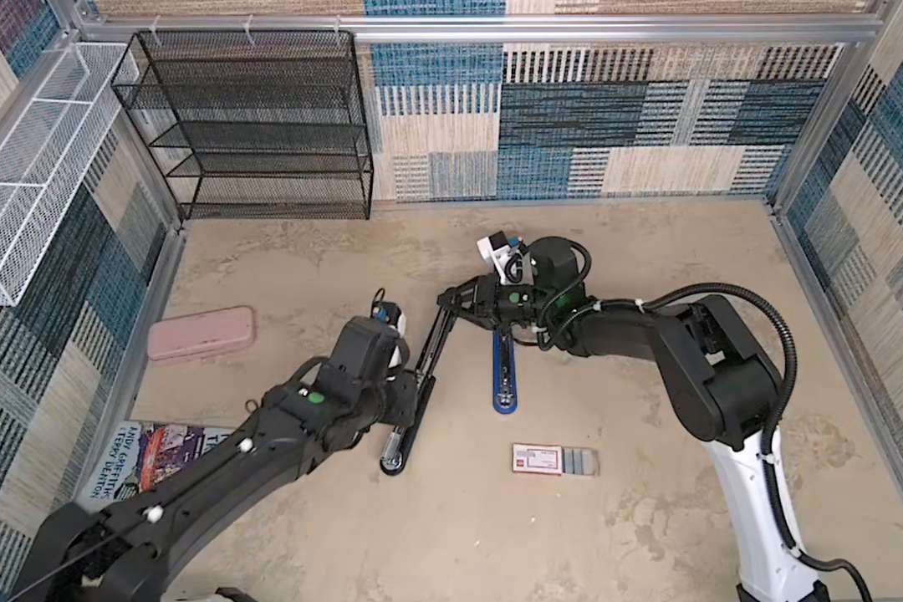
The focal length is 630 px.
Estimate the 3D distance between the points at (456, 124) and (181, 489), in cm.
81.4
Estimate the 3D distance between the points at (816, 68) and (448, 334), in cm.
76.8
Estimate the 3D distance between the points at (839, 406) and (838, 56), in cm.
57.4
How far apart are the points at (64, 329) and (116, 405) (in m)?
0.162
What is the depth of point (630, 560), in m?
0.828
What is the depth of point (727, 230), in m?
1.218
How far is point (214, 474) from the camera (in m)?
0.507
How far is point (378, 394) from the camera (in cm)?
73.0
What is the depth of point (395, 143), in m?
1.172
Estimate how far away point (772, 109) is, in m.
1.141
